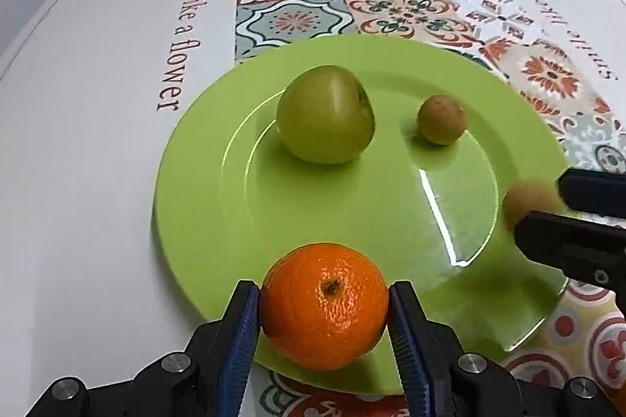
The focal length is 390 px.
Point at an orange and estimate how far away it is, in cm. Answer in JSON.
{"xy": [324, 304], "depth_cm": 10.0}
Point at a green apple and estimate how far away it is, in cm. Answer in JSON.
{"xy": [324, 114], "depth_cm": 17.1}
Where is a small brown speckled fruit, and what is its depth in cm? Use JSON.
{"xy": [526, 199], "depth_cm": 13.3}
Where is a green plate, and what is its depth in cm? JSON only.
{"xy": [216, 199], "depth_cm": 18.0}
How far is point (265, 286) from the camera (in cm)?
11.1
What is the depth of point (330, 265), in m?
0.106
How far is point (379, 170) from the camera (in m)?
0.201
